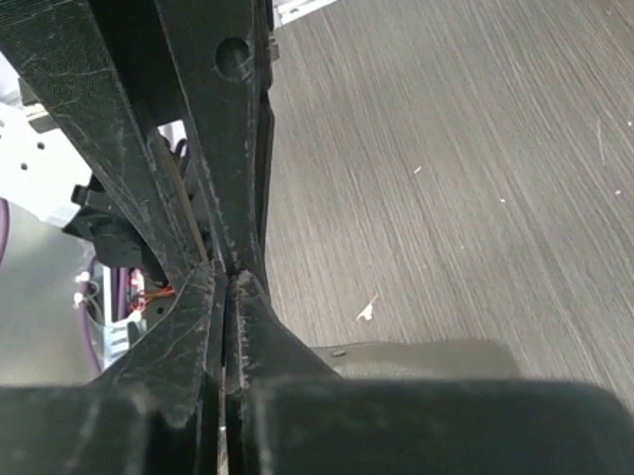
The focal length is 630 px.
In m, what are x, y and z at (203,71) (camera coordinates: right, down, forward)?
(-0.024, -0.035, 0.128)

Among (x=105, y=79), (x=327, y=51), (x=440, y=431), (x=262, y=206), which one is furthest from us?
(x=327, y=51)

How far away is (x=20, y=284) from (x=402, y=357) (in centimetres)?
38.2

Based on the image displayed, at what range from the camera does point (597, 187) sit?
0.453 m

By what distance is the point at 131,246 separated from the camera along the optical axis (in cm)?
42.5

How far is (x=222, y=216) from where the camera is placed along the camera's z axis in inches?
5.62

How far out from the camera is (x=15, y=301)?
1.914 feet

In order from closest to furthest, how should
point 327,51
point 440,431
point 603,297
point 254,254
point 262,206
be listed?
1. point 440,431
2. point 254,254
3. point 262,206
4. point 603,297
5. point 327,51

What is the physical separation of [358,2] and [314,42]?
0.189 feet

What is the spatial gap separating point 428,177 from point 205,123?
38.1cm

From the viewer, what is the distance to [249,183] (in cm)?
14.2

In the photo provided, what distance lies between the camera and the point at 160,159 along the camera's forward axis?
0.135 m

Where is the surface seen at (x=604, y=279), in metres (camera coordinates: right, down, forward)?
(0.183, 0.027, 0.426)

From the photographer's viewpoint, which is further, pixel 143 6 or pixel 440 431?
pixel 143 6

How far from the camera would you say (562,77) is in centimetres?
49.7

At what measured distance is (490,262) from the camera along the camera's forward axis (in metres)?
0.455

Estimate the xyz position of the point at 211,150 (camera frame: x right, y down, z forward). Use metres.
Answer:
(-0.024, -0.019, 0.136)

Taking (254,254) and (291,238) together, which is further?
(291,238)

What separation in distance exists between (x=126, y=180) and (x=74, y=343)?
1.492 feet

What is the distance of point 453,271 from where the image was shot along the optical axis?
1.510 feet

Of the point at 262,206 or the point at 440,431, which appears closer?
the point at 440,431

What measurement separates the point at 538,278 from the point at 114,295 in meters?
0.346

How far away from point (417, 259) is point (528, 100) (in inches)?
6.06
